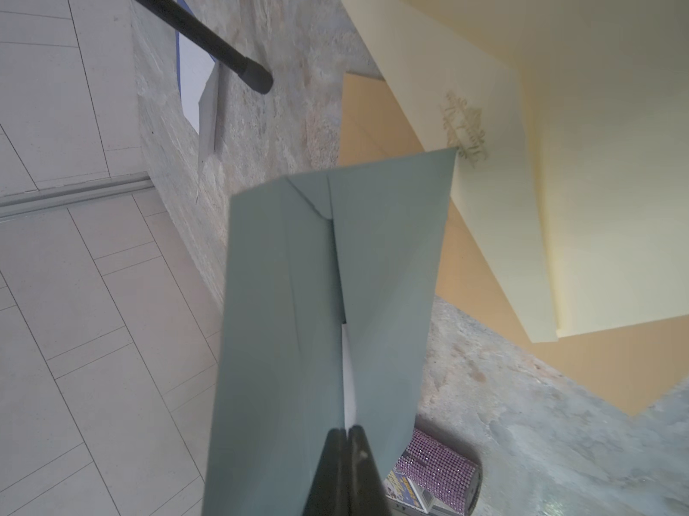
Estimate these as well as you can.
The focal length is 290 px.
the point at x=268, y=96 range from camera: 26.9 cm
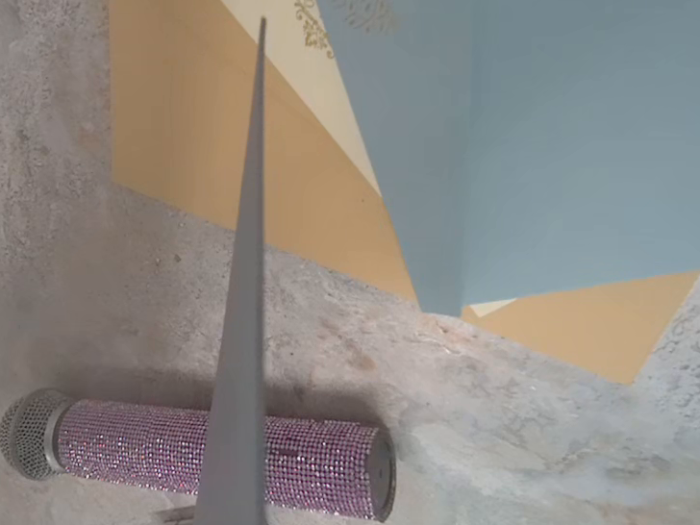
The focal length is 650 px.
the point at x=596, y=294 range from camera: 24.3 cm
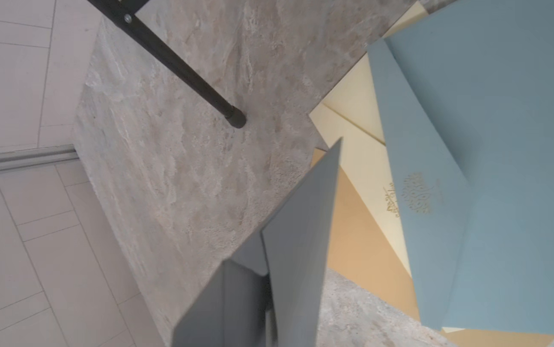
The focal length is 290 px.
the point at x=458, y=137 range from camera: 23.1 cm
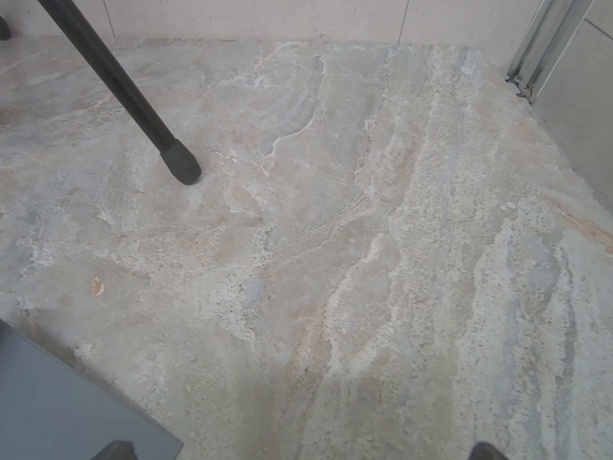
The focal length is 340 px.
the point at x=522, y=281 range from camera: 21.2 cm
